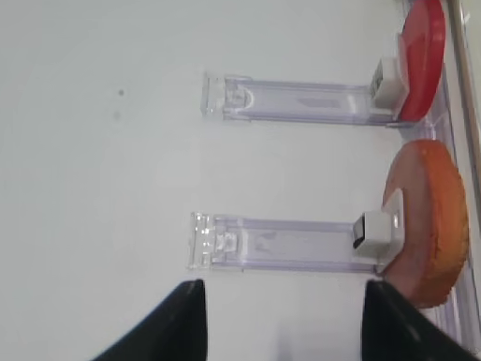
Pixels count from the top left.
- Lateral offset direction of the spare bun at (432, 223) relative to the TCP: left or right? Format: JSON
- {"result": "right"}
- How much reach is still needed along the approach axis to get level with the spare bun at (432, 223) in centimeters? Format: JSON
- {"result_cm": 9.6}
